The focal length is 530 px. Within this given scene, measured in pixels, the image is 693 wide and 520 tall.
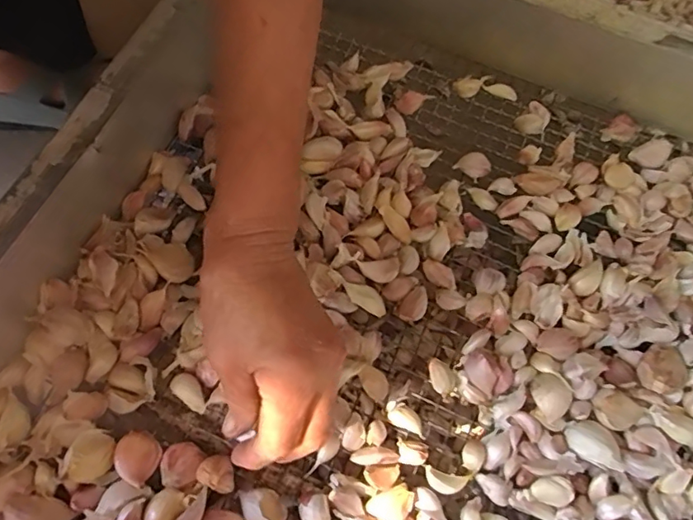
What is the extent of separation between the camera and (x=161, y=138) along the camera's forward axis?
40.1 centimetres

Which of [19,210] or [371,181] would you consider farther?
[371,181]

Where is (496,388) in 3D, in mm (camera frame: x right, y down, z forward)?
(103, 88, 365)

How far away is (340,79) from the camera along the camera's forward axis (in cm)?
44.2

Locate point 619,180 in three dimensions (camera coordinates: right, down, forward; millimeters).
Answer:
(219, -64, 428)

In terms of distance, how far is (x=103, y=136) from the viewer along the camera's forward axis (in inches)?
12.94

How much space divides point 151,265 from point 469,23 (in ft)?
1.025

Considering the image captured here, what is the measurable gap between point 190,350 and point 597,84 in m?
0.377

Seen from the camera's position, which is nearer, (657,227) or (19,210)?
(19,210)

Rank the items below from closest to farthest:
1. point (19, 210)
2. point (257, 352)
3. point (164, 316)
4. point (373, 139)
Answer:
point (257, 352) < point (19, 210) < point (164, 316) < point (373, 139)

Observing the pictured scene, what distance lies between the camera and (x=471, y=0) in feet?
1.348

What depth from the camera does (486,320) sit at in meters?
0.391

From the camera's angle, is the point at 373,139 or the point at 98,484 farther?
the point at 373,139

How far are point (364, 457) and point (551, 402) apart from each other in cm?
13.0

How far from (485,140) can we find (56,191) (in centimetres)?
32.5

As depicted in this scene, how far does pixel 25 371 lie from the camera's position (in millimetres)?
330

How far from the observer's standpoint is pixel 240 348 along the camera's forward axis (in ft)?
0.852

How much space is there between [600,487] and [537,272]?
151 mm

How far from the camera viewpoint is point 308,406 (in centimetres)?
26.4

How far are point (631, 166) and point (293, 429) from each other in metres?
0.349

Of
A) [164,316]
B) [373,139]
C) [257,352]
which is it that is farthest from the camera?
[373,139]

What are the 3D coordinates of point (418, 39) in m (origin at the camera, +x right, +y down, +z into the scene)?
(0.064, -0.195, 0.469)

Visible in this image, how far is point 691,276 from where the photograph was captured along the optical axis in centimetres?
39.6
